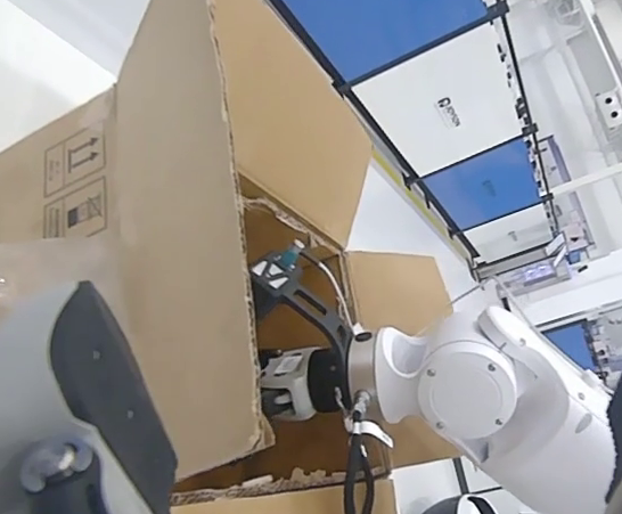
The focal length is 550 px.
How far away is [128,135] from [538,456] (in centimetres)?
35.0

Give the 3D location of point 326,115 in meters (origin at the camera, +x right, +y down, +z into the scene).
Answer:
(0.015, -0.128, 0.506)

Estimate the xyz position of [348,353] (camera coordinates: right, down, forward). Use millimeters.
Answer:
(31, 79, 441)

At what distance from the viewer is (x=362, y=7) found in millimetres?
2943

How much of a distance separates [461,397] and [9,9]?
0.51 metres

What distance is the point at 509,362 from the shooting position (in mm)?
388

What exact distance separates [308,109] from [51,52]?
257 millimetres

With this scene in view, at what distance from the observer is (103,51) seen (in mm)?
1710

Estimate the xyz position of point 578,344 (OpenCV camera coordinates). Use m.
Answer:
(3.532, 1.153, 6.798)

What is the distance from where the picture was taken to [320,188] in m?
0.52

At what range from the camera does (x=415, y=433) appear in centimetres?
48.3

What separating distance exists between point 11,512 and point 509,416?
1.183 feet

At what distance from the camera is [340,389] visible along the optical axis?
0.44 meters

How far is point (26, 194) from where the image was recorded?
354 millimetres

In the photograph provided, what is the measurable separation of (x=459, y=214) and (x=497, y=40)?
220.5 centimetres

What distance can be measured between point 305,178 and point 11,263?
27.0 centimetres

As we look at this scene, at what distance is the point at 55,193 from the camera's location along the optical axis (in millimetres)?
338

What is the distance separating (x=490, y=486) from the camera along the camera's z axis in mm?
3059
